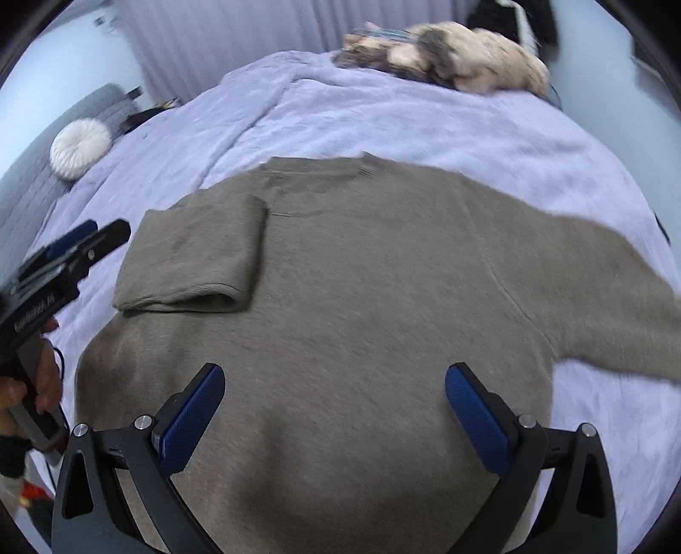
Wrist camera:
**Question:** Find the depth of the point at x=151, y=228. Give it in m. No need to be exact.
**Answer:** 0.27 m

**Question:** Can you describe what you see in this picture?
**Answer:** A brownish-grey sweater is spread out on a lavender-covered bed with one sleeve folded over its body and the other stretched to the right, while my gripper's blue-padded fingers are in front and another hand-held gripper is at the left.

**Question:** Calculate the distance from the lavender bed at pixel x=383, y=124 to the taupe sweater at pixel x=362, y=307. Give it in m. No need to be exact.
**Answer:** 0.27 m

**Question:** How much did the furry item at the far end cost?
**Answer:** I can't tell its price.

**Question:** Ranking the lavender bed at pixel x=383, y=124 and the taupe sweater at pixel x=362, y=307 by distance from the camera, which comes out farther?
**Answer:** The lavender bed

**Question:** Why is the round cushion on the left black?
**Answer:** The round cushion isn't black; it's an off-white colour.

